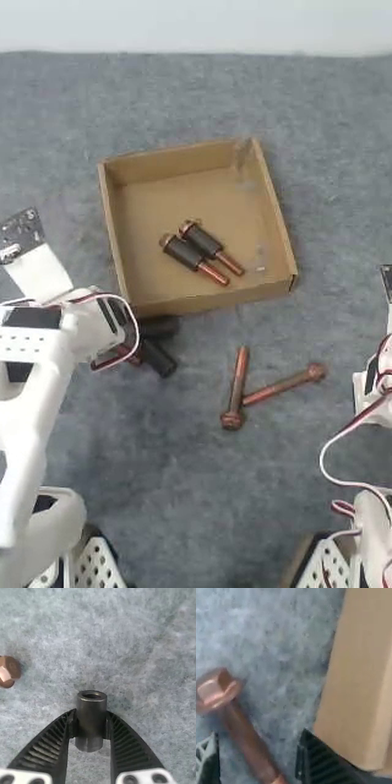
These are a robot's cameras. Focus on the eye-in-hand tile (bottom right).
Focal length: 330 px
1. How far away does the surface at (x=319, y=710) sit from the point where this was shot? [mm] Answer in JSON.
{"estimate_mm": 142}
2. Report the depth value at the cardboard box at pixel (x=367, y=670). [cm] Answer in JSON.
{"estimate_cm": 11.7}
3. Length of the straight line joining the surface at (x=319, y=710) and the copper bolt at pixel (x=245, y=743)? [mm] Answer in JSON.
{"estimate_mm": 35}
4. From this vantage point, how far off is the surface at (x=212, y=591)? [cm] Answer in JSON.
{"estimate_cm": 12.8}
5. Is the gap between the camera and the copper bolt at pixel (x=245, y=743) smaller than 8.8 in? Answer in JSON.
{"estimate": true}
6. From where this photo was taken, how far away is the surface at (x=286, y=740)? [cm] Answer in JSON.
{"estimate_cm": 14.3}
